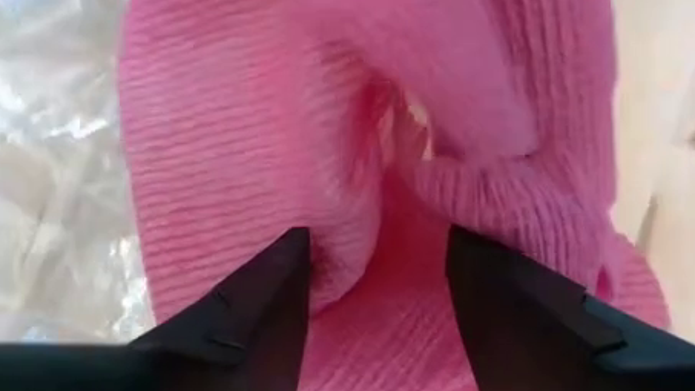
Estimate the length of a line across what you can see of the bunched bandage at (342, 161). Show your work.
Real span ~ 10.7 cm
Opposite edges: (128, 161), (614, 161)
Apparent span = 614 - 128 = 486 px
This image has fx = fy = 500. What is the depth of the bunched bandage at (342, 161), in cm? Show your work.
Distance from the camera = focal length * real span / apparent span = 500 * 10.7 / 486 = 11.0 cm
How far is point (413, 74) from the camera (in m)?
0.101
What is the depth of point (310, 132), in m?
0.109
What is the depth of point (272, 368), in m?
0.070
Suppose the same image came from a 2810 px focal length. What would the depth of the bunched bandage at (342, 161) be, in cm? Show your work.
Distance from the camera = focal length * real span / apparent span = 2810 * 10.7 / 486 = 61.9 cm
